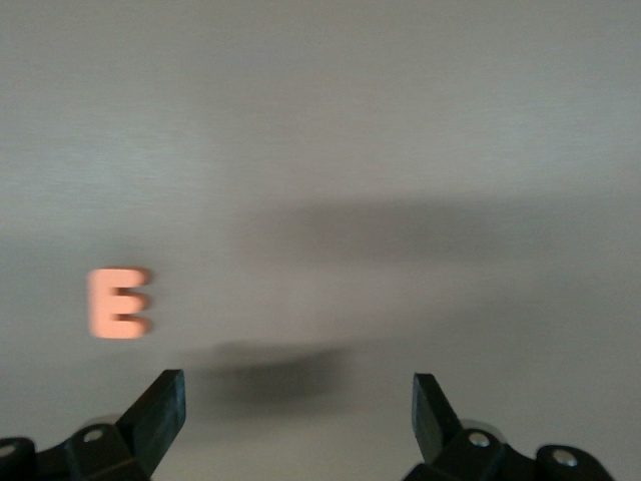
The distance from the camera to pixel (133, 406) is 126mm.
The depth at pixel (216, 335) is 184mm.
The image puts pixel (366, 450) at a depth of 197mm.
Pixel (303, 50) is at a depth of 173mm.
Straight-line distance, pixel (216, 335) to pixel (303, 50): 137mm.
